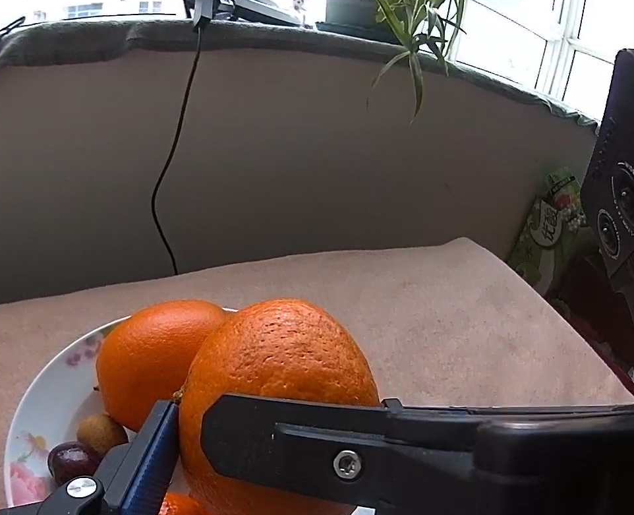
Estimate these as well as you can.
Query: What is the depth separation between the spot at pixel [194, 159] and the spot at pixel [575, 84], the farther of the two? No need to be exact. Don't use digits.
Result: One hundred nineteen centimetres
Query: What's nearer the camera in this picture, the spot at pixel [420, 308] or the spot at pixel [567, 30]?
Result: The spot at pixel [420, 308]
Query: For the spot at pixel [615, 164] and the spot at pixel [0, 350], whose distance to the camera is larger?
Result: The spot at pixel [0, 350]
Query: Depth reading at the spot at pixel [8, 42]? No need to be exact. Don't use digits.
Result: Twenty-five centimetres
